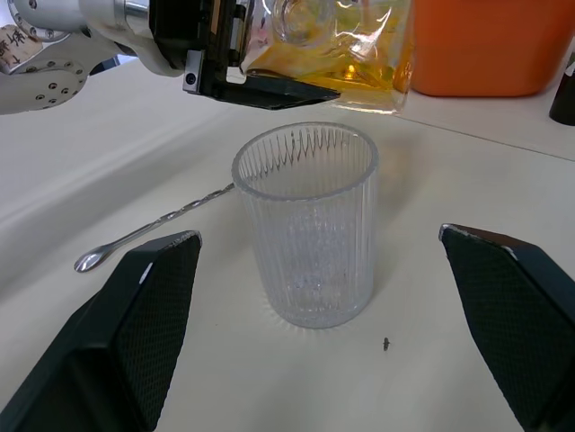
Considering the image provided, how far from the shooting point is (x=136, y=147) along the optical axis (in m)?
0.389

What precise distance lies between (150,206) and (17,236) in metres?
0.113

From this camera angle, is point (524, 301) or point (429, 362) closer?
point (524, 301)

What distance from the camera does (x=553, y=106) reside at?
0.323 metres

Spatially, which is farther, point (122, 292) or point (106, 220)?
point (106, 220)

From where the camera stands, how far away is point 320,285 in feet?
0.568

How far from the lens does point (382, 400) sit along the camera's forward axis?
16.1cm

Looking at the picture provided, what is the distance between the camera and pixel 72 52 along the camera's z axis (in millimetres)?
242

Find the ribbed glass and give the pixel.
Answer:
(306, 235)

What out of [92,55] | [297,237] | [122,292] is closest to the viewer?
[122,292]

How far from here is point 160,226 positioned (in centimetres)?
27.8

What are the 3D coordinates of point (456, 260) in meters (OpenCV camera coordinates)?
(0.047, 0.013, 0.097)

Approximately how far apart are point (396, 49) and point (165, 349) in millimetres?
188

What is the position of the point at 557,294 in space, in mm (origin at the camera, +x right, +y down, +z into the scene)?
(48, 15, 63)

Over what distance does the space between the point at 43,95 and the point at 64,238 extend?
0.110 metres

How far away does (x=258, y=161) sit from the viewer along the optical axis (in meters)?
0.178

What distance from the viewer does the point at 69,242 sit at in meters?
0.278

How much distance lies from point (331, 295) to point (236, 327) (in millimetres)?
61
